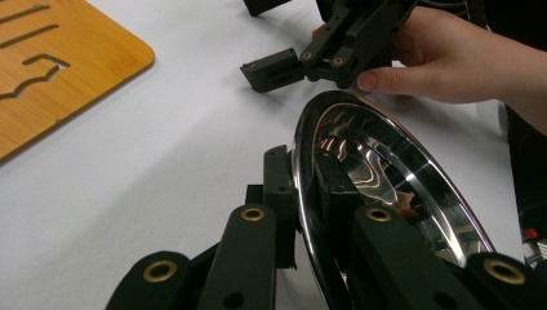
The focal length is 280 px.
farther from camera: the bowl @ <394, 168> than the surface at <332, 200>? Yes
